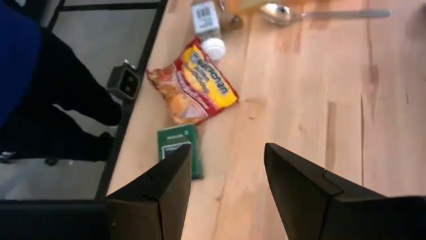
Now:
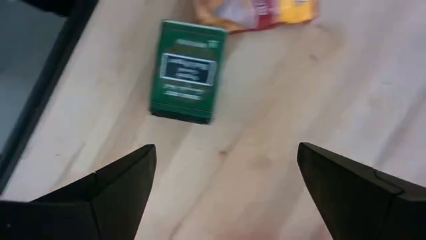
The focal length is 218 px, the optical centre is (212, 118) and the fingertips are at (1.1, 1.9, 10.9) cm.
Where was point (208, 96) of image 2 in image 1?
[192, 161]
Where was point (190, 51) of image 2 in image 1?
[176, 141]
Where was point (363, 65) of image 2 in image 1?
[283, 110]
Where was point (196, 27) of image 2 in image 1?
[175, 127]
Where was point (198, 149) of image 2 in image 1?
[201, 201]
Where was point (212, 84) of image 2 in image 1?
[192, 154]
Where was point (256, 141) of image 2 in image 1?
[237, 182]
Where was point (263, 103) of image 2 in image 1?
[232, 156]
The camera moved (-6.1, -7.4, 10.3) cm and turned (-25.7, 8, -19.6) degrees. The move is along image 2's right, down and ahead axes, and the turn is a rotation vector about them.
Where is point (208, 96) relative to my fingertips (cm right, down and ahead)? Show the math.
In image 1: (192, 161)
Lens distortion: small
Without the rotation = (192, 161) rotated by (25.7, -8, 19.6) degrees = (163, 48)
Disparity in y = 48 − 96 = -48 px
Pixels from centre = 48 − 118 = -70 px
Depth = (focal length × move down − pixels from centre × move ahead) / disparity = (218 × (-7.4) − (-70) × 10.3) / (-48) = (-1613.2 − (-721)) / (-48) = -892.2 / (-48) = 18.6 cm
Right of the camera = (x − centre x) × depth / focal length = (208 − 212) × 18.6 / 218 = -0.3 cm
Down from the camera = (y − centre y) × depth / focal length = (96 − 118) × 18.6 / 218 = -1.9 cm
From the fingertips = (right, down, depth) − fingertips = (-0.3, -1.9, 18.6) − (1.1, 1.9, 10.9) = (-1.4, -3.8, 7.7) cm
Between the fingers? no
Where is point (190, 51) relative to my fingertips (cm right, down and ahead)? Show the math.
In image 1: (176, 141)
Lens distortion: small
Without the rotation = (176, 141) rotated by (25.7, -8, 19.6) degrees = (152, 20)
Disparity in x = 152 − 190 = -38 px
Pixels from centre = 152 − 212 = -60 px
Depth = (focal length × move right − pixels from centre × move ahead) / disparity = (218 × (-6.1) − (-60) × 10.3) / (-38) = (-1329.8 − (-618)) / (-38) = -711.8 / (-38) = 18.7 cm
Right of the camera = (x − centre x) × depth / focal length = (190 − 212) × 18.7 / 218 = -1.9 cm
Down from the camera = (y − centre y) × depth / focal length = (51 − 118) × 18.7 / 218 = -5.7 cm
From the fingertips = (right, down, depth) − fingertips = (-1.9, -5.7, 18.7) − (1.1, 1.9, 10.9) = (-3.0, -7.6, 7.8) cm
Between the fingers? no
